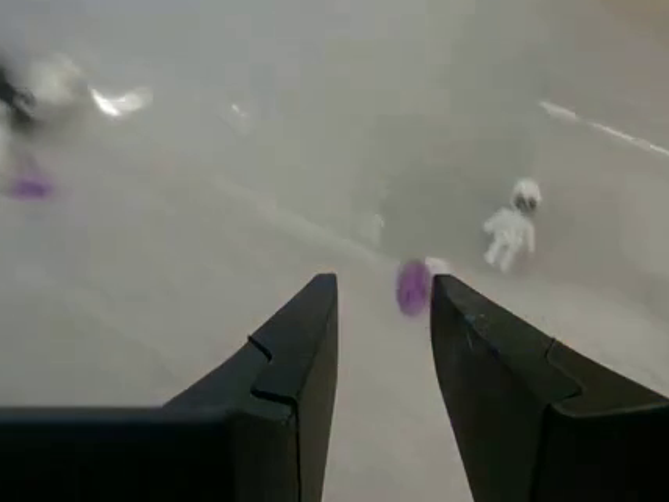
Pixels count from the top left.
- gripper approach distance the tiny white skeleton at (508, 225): 98 millimetres
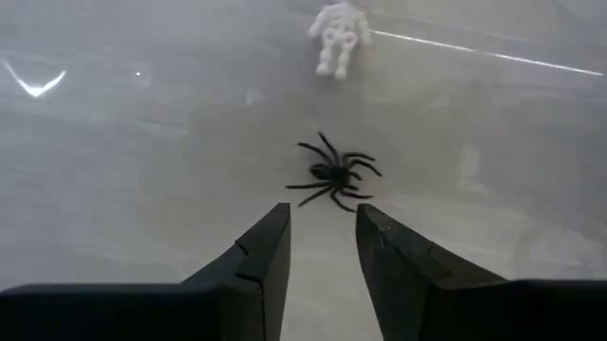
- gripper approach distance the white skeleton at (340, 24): 23 millimetres
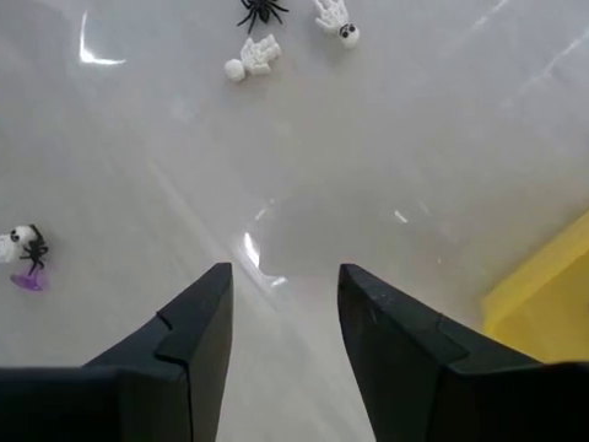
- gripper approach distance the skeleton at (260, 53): 152 millimetres
